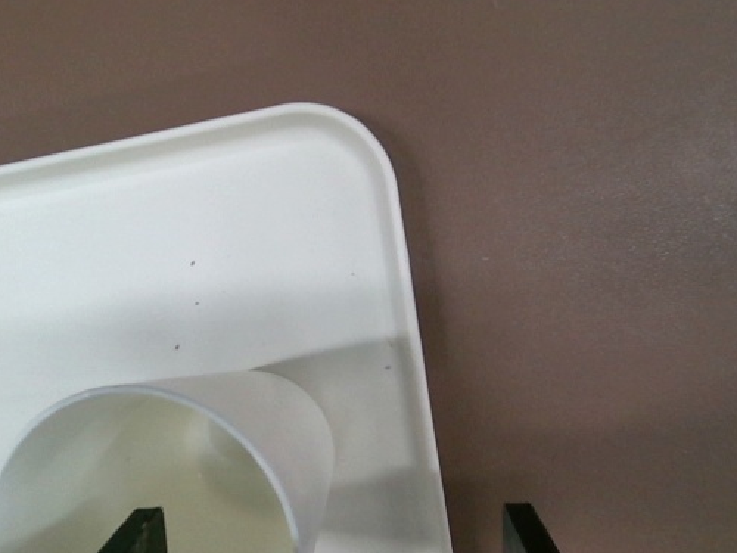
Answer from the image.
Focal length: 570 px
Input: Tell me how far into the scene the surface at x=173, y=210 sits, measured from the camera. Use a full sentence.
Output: The camera sees the surface at x=173, y=210 at a depth of 21.2cm.
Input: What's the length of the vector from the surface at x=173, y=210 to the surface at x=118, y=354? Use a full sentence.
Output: The vector from the surface at x=173, y=210 to the surface at x=118, y=354 has a length of 5.9cm.
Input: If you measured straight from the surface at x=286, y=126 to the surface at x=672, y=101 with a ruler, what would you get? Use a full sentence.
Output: The 3D distance between the surface at x=286, y=126 and the surface at x=672, y=101 comes to 12.8cm.
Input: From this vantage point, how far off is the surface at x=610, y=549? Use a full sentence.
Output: From where the picture was taken, the surface at x=610, y=549 is about 19.0cm away.
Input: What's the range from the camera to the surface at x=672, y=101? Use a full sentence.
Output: Seen from the camera, the surface at x=672, y=101 lies at a depth of 18.7cm.
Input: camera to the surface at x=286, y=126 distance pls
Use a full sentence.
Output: The camera is separated from the surface at x=286, y=126 by 20.0cm.
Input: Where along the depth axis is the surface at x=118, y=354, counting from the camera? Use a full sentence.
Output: Measured from the camera, the surface at x=118, y=354 is 21.6cm away.
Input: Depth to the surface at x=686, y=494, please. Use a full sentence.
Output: From the lens, the surface at x=686, y=494 is about 18.6cm away.
